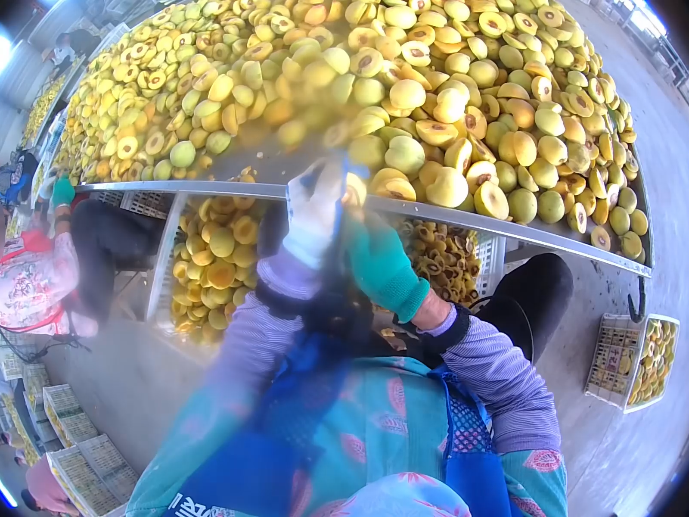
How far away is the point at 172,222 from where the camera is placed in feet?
2.054

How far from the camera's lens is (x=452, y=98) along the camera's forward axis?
0.353 metres

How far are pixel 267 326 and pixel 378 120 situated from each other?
1.121 feet

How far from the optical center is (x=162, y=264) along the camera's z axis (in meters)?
0.613

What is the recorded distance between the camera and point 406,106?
377 mm

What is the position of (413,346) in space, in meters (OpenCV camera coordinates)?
(0.112, 0.142, 0.403)

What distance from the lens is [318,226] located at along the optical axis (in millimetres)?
260

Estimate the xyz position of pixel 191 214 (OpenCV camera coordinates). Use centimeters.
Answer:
(-42.5, -12.5, 64.5)

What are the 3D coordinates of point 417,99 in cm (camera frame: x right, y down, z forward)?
(12.3, -26.2, 36.8)

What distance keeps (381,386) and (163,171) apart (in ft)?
1.876

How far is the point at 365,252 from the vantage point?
257mm

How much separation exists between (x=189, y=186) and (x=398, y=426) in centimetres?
49.5

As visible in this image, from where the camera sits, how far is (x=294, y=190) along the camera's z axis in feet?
0.864

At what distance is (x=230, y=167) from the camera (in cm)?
46.5

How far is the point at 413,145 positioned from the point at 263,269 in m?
0.277

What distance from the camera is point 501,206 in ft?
1.177
